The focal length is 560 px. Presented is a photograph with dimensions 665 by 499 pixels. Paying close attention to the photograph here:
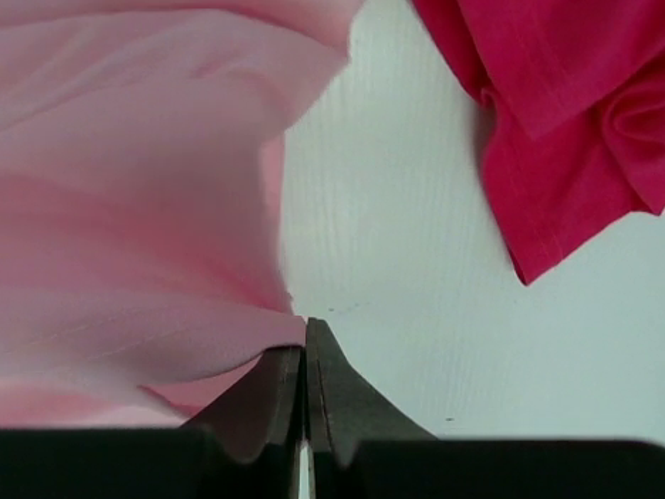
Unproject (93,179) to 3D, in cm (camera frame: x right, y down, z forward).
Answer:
(-8.6, -2.5, 19.6)

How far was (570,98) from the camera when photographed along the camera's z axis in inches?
8.29

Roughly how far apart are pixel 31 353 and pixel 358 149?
0.158m

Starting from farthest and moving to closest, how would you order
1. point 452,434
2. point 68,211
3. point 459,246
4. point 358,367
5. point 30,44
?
point 452,434 > point 358,367 > point 459,246 > point 68,211 > point 30,44

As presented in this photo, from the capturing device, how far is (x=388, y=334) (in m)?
0.282

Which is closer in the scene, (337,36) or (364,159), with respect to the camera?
(337,36)

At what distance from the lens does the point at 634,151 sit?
235 mm

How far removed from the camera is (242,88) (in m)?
0.200

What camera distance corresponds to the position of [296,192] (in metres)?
0.235

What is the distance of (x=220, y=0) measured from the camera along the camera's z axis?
0.184 metres

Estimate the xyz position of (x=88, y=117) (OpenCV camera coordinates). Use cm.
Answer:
(-8.3, -4.5, 18.6)

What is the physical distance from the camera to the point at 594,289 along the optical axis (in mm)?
300

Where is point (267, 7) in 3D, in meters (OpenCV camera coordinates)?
(-0.022, -0.082, 0.189)

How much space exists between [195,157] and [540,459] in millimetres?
191

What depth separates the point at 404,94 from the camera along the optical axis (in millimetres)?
227

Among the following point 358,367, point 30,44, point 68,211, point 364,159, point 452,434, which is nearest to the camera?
point 30,44

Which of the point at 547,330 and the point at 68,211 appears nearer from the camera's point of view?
the point at 68,211

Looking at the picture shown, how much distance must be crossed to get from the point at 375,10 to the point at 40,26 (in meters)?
0.116

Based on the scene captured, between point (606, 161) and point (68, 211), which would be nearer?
point (68, 211)

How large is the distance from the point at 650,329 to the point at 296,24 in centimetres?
26.5

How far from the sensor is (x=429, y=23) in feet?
0.693

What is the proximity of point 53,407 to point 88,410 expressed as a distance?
0.016 metres

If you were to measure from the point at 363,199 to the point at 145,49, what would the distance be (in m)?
0.107
